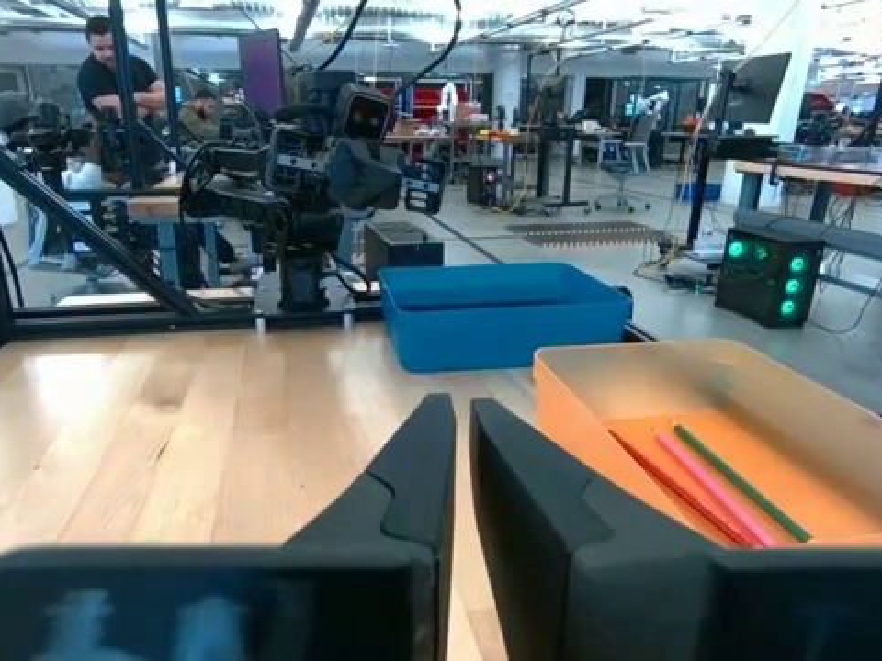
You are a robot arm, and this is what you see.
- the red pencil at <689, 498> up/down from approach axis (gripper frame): 20 cm down.
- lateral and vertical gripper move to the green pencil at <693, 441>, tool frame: 22 cm to the right, 20 cm down.
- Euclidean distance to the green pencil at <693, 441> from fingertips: 43 cm.
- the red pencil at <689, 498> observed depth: 40 cm.
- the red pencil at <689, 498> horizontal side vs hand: Right.
